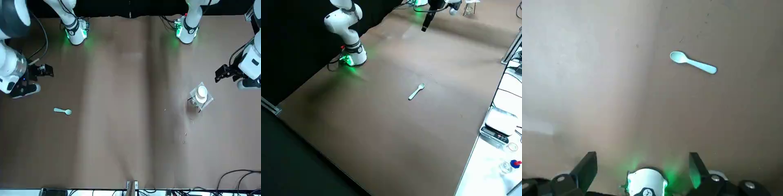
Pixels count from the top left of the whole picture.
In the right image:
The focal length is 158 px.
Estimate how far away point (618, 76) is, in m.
0.539
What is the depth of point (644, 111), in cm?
58.9
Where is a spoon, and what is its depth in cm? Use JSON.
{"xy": [693, 63], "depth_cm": 50.3}
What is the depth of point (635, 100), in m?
0.572
